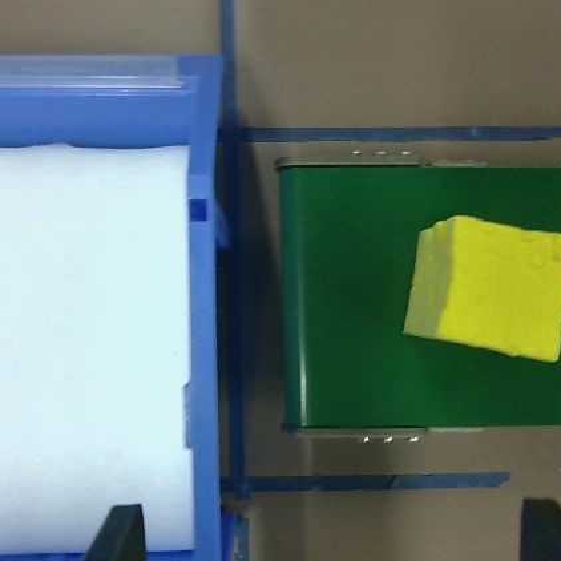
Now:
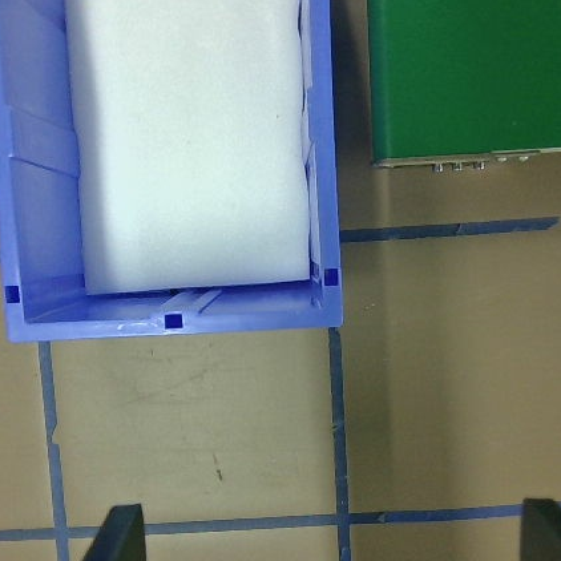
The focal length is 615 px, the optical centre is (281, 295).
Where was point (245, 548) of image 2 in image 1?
out of view
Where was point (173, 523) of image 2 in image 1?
out of view
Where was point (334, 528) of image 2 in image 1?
out of view
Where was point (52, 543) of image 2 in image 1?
out of view
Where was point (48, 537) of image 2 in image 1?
out of view
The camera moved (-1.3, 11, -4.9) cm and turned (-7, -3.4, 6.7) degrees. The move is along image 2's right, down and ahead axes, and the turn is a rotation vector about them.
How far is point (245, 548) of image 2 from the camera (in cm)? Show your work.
Same point in image 1: out of view, so can't triangulate
Depth by eye ~ 52.9 cm
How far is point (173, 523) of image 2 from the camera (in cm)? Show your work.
Same point in image 1: out of view, so can't triangulate
Depth by eye ~ 52.8 cm
